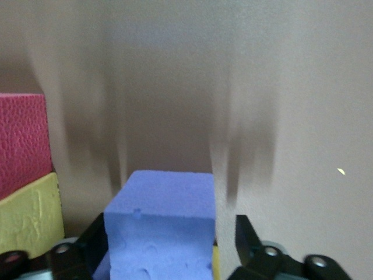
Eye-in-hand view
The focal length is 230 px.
Compute the x-y correction (tool frame, no approach) needed to point the gripper at the purple cube seen at (163, 227).
[1] 0.001 m to the left / 0.025 m down
[2] 0.001 m to the left / 0.025 m up
Answer: 2
